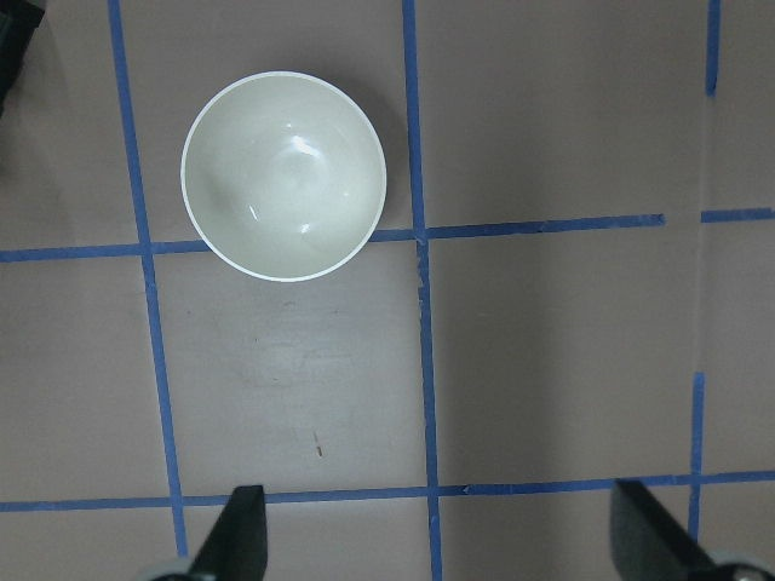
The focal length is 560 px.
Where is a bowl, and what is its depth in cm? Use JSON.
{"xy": [283, 177], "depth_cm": 47.5}
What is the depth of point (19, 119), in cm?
47.5
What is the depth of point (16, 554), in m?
0.54
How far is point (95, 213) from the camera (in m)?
0.49
